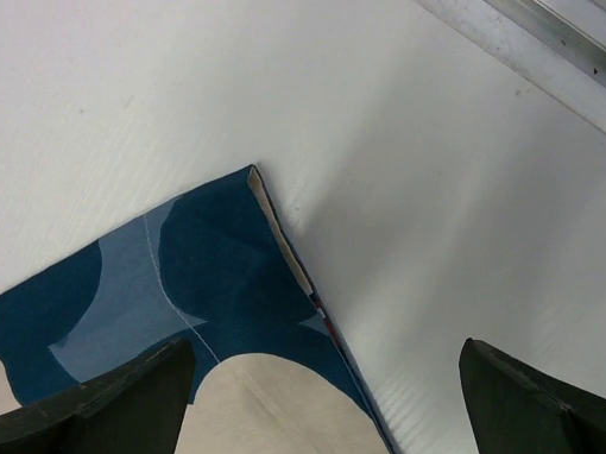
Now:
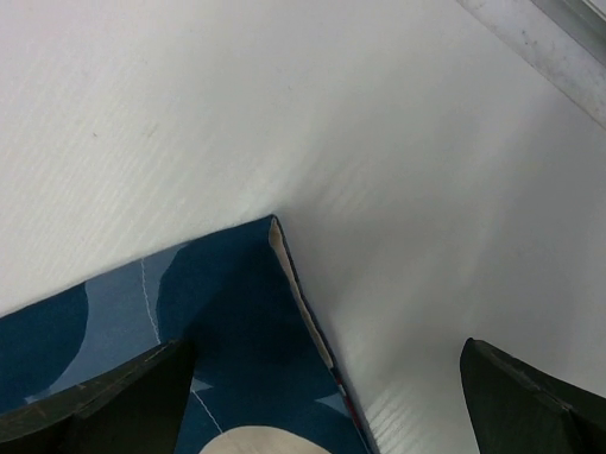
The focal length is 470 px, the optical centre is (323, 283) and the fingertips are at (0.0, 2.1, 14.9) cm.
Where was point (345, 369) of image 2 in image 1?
[321, 293]
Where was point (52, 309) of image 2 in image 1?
[71, 266]
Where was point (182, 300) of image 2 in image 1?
[179, 243]
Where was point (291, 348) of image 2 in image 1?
[274, 280]
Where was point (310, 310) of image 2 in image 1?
[289, 243]
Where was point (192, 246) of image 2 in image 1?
[185, 197]
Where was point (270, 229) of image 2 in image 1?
[249, 176]
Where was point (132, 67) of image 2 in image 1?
[109, 50]
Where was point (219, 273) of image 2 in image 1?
[208, 218]
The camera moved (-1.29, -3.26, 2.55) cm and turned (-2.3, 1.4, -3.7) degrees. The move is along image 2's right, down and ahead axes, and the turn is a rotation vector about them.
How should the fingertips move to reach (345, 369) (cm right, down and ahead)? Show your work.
In image 1: (321, 293)
Lens distortion: small
Corrected for the turn = (321, 293) rotated by (2.3, -1.4, 3.7) degrees = (309, 274)
Shift in y = 274 - 369 = -95 px
Pixels from centre = 274 - 283 = -9 px
Depth = (focal length * move down - pixels from centre * move ahead) / shift = (470 * (-3.26) - (-9) * 2.55) / (-95) = (-1532.2 - (-22.95)) / (-95) = -1509.25 / (-95) = 15.9 cm
Right of the camera = (x - centre x) * depth / focal length = (345 - 323) * 15.9 / 470 = 0.7 cm
Down from the camera = (y - centre y) * depth / focal length = (369 - 283) * 15.9 / 470 = 2.9 cm
Offset = (right, down, depth) - fingertips = (0.7, 2.9, 15.9) - (0.0, 2.1, 14.9) = (0.7, 0.8, 1.0) cm
Between the fingers? maybe
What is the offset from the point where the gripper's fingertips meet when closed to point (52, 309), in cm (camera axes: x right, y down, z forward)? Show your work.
In image 1: (71, 266)
Lens distortion: small
Corrected for the turn = (71, 266) rotated by (2.3, -1.4, 3.7) degrees = (58, 230)
Shift in y = 230 - 309 = -79 px
Pixels from centre = 230 - 283 = -53 px
Depth = (focal length * move down - pixels from centre * move ahead) / shift = (470 * (-3.26) - (-53) * 2.55) / (-79) = (-1532.2 - (-135.15)) / (-79) = -1397.05 / (-79) = 17.7 cm
Right of the camera = (x - centre x) * depth / focal length = (52 - 323) * 17.7 / 470 = -10.2 cm
Down from the camera = (y - centre y) * depth / focal length = (309 - 283) * 17.7 / 470 = 1.0 cm
Offset = (right, down, depth) - fingertips = (-10.2, 1.0, 17.7) - (0.0, 2.1, 14.9) = (-10.2, -1.1, 2.8) cm
Between the fingers? no
